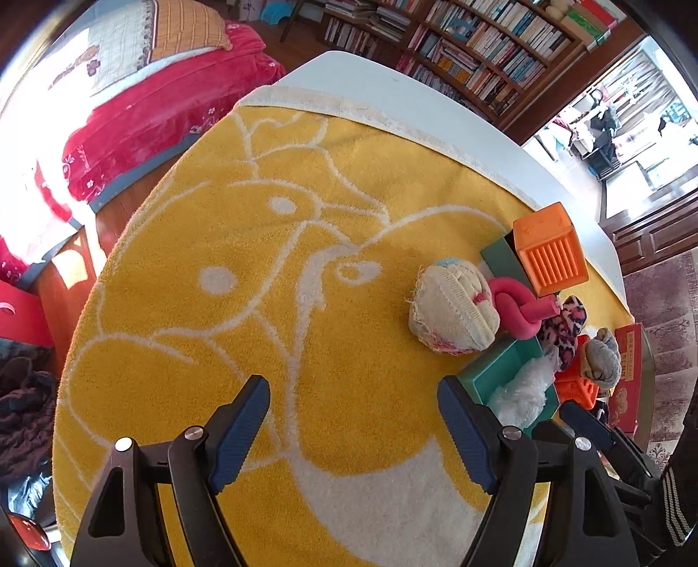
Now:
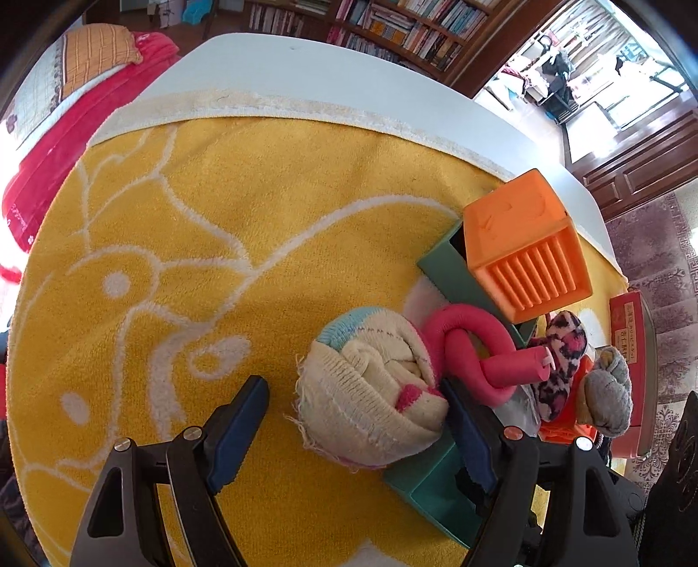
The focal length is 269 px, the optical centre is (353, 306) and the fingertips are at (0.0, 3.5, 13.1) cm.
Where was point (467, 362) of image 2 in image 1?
[509, 308]
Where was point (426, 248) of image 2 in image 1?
[486, 244]
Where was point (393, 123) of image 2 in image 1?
[471, 159]
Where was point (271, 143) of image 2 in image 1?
[395, 152]
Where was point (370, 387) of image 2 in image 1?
[461, 286]
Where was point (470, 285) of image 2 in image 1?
[513, 268]
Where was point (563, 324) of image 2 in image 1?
[571, 302]
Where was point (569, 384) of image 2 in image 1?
[575, 347]
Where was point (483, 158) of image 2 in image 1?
[527, 195]
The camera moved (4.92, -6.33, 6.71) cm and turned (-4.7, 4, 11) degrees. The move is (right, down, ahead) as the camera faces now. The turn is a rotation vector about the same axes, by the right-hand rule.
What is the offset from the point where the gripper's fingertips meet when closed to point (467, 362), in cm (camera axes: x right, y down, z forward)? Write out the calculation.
Same point in image 1: (509, 308)
Lens distortion: too large to triangulate
Depth by eye ≈ 11.4 cm
Right of the camera ≈ 5.2 cm
Down from the camera ≈ 2.6 cm
From the fingertips = (right, down, depth) − fingertips = (5.2, 2.6, 11.4) − (0.0, 3.5, 13.1) = (5.2, -0.9, -1.7) cm
If I closed now, would that point be between the fingertips? no
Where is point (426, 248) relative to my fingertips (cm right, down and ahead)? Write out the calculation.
Same point in image 1: (486, 244)
Lens distortion: too large to triangulate
Depth by eye ≈ 16.7 cm
Right of the camera ≈ 4.8 cm
Down from the camera ≈ -3.8 cm
From the fingertips = (right, down, depth) − fingertips = (4.8, -3.8, 16.7) − (0.0, 3.5, 13.1) = (4.8, -7.3, 3.6) cm
If I closed now, would that point be between the fingertips? no
